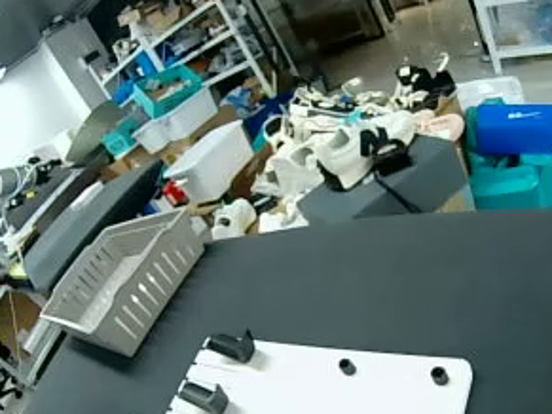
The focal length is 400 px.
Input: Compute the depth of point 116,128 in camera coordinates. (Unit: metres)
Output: 3.61
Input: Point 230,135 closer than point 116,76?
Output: yep
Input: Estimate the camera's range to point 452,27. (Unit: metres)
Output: 3.96
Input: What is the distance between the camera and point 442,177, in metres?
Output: 0.79
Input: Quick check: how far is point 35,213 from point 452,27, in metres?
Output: 4.84
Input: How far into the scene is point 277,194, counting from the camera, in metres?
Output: 1.23
